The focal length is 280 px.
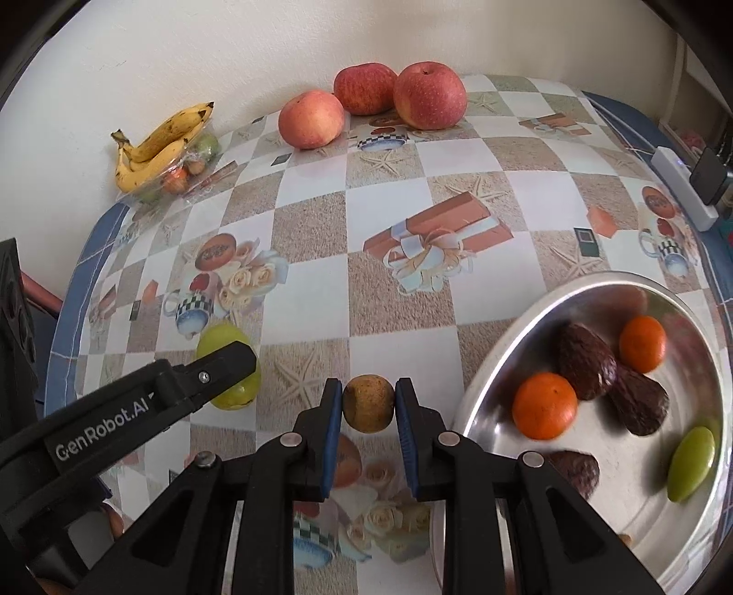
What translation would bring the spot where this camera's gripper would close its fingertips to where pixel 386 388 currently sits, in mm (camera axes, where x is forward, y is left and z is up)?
(-10, -8, 4)

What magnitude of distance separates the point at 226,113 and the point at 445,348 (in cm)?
47.6

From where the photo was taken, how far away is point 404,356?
0.17m

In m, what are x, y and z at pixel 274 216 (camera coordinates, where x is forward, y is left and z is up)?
(0.231, 0.080, 0.088)

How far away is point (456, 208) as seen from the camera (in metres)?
0.19

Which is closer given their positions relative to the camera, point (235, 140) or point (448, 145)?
point (448, 145)

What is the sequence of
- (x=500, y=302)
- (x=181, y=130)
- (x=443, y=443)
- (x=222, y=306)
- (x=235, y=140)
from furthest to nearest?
(x=235, y=140)
(x=181, y=130)
(x=222, y=306)
(x=500, y=302)
(x=443, y=443)

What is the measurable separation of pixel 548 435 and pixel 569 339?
5.4cm

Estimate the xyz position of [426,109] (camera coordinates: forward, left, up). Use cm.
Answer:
(21.1, -5.8, 19.5)

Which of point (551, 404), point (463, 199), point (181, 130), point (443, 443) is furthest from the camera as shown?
point (181, 130)

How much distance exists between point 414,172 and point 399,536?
0.26m

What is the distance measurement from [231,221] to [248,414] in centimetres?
18.5

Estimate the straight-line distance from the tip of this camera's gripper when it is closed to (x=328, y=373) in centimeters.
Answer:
4.9

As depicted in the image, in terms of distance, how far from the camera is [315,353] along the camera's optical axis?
0.587 feet

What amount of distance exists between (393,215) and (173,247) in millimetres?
250

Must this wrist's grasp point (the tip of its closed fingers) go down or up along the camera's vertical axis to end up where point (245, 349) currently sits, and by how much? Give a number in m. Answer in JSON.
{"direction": "up", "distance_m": 0.018}

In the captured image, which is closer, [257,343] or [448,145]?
[257,343]

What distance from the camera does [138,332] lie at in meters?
0.23

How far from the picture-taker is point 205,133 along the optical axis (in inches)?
11.88

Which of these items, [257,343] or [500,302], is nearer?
[500,302]

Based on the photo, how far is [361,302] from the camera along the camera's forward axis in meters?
0.18

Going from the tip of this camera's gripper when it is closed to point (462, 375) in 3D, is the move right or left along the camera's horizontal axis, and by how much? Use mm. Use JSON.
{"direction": "right", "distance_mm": 55}

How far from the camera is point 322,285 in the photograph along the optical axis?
0.641 feet

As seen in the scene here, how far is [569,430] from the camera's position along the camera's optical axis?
0.12 m

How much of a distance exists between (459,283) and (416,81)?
0.20m

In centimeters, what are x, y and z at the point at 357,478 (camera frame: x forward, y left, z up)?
(14.3, 0.5, -9.5)

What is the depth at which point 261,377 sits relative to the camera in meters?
0.18
